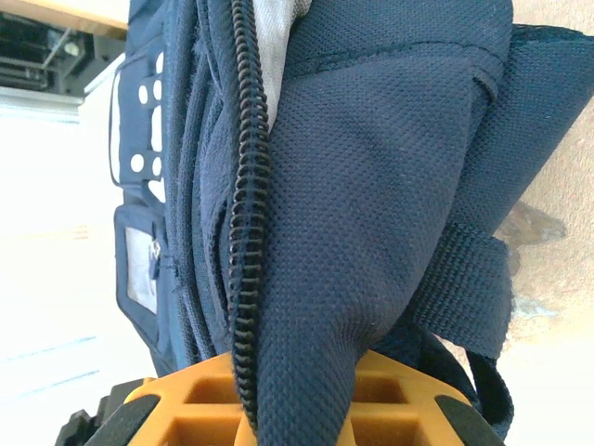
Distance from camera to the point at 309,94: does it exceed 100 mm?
No.
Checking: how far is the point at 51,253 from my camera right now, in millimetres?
The camera is 700 mm from the point at 51,253.
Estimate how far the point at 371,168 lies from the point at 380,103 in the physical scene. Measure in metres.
I get 0.014 m.
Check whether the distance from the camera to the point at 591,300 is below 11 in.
Yes.
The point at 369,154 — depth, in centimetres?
Somewhere near 6.8 cm.
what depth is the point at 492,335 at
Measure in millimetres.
Estimated at 78 mm.
